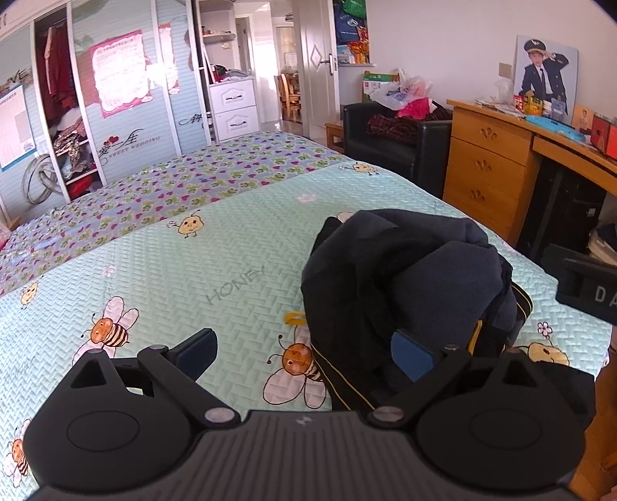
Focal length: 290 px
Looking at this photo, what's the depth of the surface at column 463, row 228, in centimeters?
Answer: About 28.9 centimeters.
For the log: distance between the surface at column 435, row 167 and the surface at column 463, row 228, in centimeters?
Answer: About 107.9 centimeters.
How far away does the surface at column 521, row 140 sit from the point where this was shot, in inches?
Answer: About 30.6 inches.
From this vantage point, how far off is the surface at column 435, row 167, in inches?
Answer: About 46.9 inches.
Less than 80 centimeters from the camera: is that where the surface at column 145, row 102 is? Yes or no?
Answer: No.
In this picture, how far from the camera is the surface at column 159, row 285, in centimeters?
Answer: About 51.8 centimeters.
